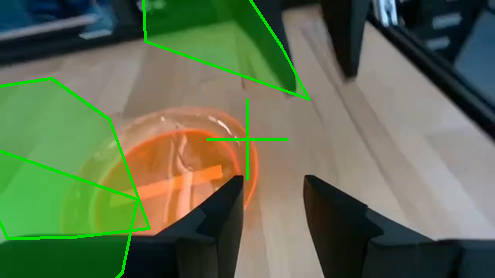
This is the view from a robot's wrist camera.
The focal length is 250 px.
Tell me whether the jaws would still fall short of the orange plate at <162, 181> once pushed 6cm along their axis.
Yes.
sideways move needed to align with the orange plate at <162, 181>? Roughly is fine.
Left: 8cm.
